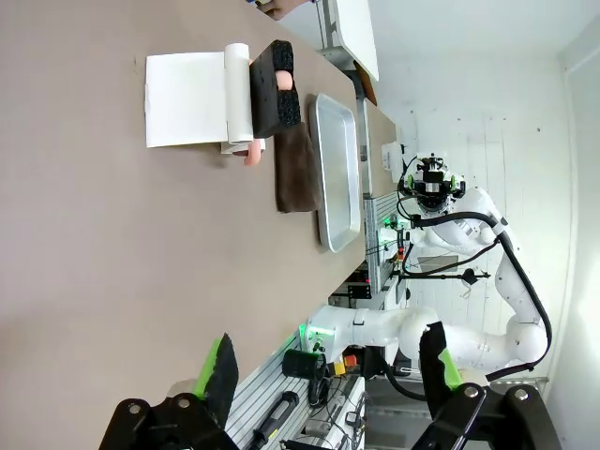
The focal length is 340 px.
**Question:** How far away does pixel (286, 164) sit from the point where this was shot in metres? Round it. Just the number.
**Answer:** 0.6

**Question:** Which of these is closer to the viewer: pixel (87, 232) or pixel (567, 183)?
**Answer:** pixel (87, 232)

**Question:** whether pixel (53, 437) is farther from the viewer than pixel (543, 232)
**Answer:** no

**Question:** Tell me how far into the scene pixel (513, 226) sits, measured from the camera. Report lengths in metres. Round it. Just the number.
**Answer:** 3.2

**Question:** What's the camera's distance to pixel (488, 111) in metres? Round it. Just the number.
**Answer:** 3.0

